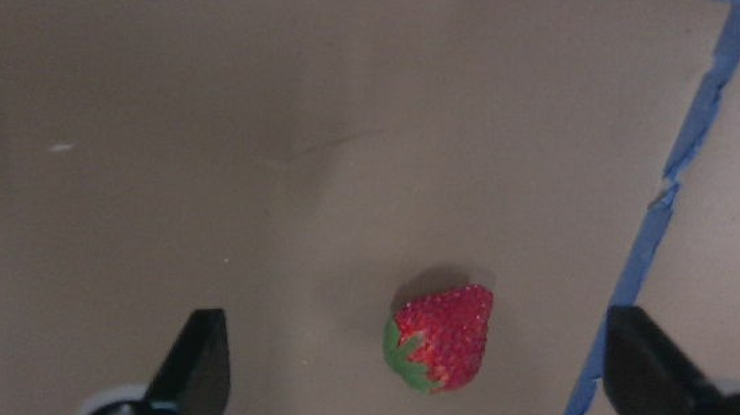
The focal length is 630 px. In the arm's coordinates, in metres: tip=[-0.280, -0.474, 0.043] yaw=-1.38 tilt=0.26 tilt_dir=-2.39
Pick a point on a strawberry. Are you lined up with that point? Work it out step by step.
Strawberry: at (437, 333)
Going straight down, the gripper lands at: (388, 236)
Gap right in the picture ≈ 0.011 m
Gap up in the picture ≈ -0.022 m
Picture right, in the arm's axes = (cos(yaw), sin(yaw)) = (cos(-1.38), sin(-1.38)) = (0.190, -0.982)
Picture up, in the arm's axes = (-sin(yaw), cos(yaw)) = (0.982, 0.190)
Move = gap right × picture right + gap up × picture up = 0.011 × (0.190, -0.982) + (-0.022) × (0.982, 0.190) = (-0.020, -0.015) m
New position = tip + move = (-0.280, -0.474) + (-0.020, -0.015) = (-0.300, -0.489) m
Distance to move = √((-0.020)² + (-0.015)²) = 0.025 m
Lined up (within 0.02 m)? 0.025 ≥ 0.02, so no
